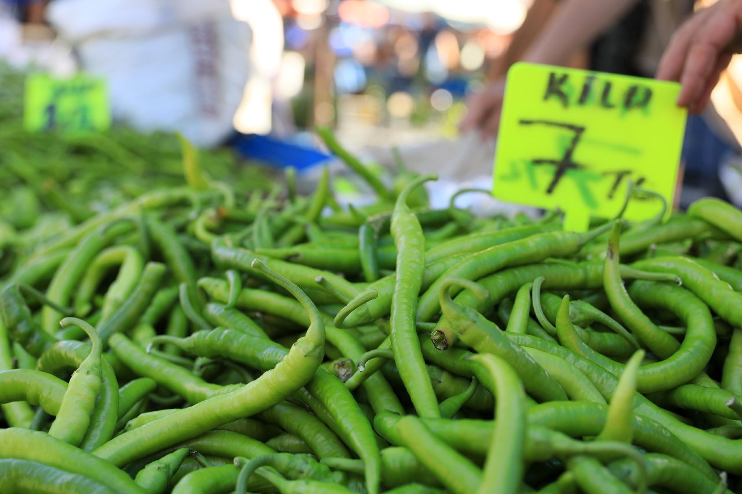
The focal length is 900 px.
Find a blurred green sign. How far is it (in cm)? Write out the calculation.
Position in the image: (66, 103)
Edge pixels: (24, 102), (109, 106)
Apparent span = √((109 − 24)² + (106 − 102)²) = 85 px
Physical span ≈ 12.8 cm
Distance = focal length × physical span / apparent span = 900 × 12.8 / 85 = 135.5 cm
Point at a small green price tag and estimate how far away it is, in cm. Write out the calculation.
Position in the image: (586, 141)
Edge pixels: (498, 138), (681, 144)
Apparent span = √((681 − 498)² + (144 − 138)²) = 183 px
Physical span ≈ 15.3 cm
Distance = focal length × physical span / apparent span = 900 × 15.3 / 183 = 75.2 cm
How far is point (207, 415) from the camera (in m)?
0.551
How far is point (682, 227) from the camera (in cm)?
69.0
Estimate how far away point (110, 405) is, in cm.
57.1
